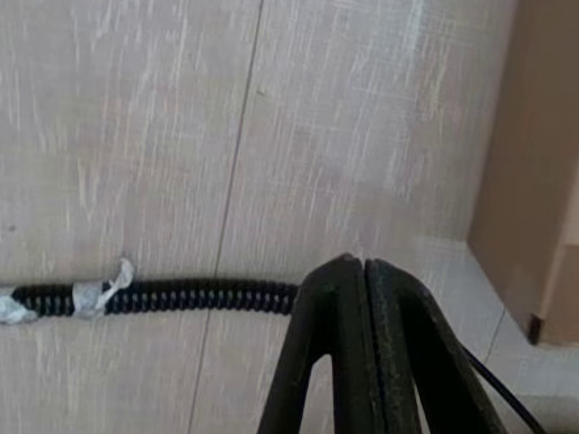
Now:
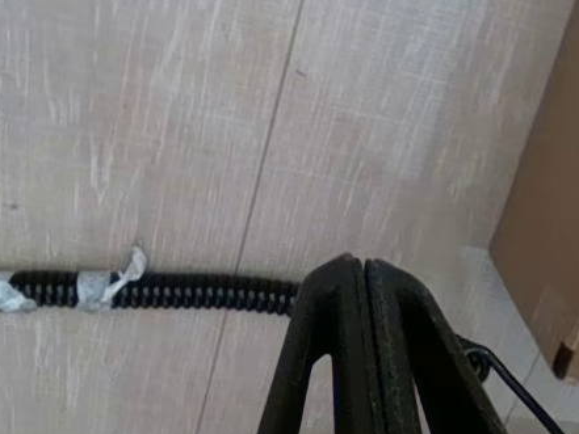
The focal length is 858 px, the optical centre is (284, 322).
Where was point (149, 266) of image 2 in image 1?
[136, 275]
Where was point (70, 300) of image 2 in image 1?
[67, 310]
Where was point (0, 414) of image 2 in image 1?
[8, 421]
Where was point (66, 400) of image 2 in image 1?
[68, 404]
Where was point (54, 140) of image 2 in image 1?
[45, 167]
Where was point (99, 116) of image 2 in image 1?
[84, 142]
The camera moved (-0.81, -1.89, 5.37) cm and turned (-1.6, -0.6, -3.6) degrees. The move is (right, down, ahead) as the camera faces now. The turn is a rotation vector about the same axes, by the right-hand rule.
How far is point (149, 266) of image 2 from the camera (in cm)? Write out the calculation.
Same point in image 1: (136, 275)
Lens distortion: small
Corrected for the turn = (136, 275) rotated by (1.6, 0.6, 3.6) degrees = (149, 242)
Shift in y = 242 − 266 = -24 px
Pixels from centre = 242 − 322 = -80 px
Depth = (focal length × move down − pixels from centre × move ahead) ÷ shift = (858 × (-1.89) − (-80) × 5.37) ÷ (-24) = (-1621.62 − (-429.6)) ÷ (-24) = -1192.02 ÷ (-24) = 49.7 cm
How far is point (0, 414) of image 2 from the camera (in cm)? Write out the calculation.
Same point in image 1: (8, 421)
Lens distortion: small
Corrected for the turn = (8, 421) rotated by (1.6, 0.6, 3.6) degrees = (14, 379)
Shift in y = 379 − 414 = -35 px
Pixels from centre = 379 − 322 = 57 px
Depth = (focal length × move down − pixels from centre × move ahead) ÷ shift = (858 × (-1.89) − 57 × 5.37) ÷ (-35) = (-1621.62 − 306.09) ÷ (-35) = -1927.71 ÷ (-35) = 55.1 cm
